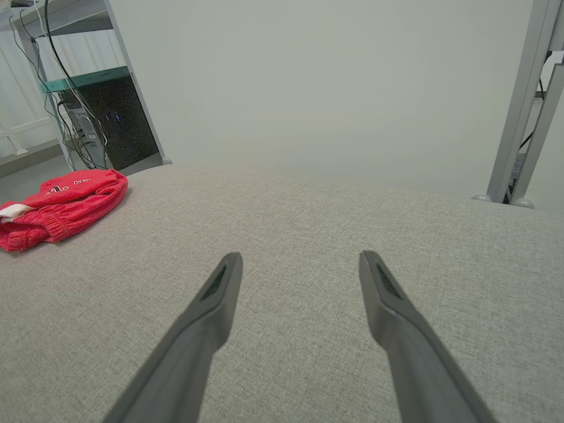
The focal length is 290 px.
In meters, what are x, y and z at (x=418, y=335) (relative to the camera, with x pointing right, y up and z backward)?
(0.033, -0.030, -0.067)

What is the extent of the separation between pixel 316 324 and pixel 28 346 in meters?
0.218

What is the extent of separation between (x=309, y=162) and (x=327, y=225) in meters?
0.465

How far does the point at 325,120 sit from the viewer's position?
0.659 metres

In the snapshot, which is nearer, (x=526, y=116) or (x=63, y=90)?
(x=526, y=116)

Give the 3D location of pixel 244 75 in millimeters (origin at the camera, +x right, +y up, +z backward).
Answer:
(-90, 321, -719)

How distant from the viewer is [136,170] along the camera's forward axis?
1.676 m

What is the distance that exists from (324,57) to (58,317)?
599 millimetres

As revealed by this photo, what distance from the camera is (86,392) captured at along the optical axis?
0.570 ft

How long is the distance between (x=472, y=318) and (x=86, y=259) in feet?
1.127

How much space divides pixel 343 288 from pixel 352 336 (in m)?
0.041

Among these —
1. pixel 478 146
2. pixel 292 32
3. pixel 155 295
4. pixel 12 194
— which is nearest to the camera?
pixel 155 295

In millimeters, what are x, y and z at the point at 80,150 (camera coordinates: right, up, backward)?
(-1131, 338, -1690)

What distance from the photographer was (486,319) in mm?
168

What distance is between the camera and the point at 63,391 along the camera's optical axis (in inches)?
6.99

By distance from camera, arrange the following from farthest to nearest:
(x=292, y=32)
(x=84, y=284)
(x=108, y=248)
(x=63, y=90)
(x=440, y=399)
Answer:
1. (x=63, y=90)
2. (x=292, y=32)
3. (x=108, y=248)
4. (x=84, y=284)
5. (x=440, y=399)

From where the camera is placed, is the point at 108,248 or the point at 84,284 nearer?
the point at 84,284

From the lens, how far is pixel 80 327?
0.718ft

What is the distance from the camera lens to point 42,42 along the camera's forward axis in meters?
1.456

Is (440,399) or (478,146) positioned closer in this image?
(440,399)

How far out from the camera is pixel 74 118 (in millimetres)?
1606

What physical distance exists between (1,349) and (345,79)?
63.1 cm

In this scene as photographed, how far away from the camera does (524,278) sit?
0.639 ft
